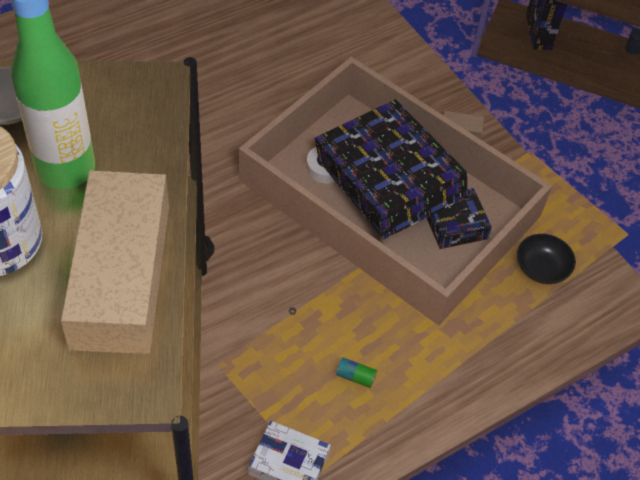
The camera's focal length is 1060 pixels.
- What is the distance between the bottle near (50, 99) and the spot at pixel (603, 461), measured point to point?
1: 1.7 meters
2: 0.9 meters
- 1
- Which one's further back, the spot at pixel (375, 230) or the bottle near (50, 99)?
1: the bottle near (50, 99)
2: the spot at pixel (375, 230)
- 2
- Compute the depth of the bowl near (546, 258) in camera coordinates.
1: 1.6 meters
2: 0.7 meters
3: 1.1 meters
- 1
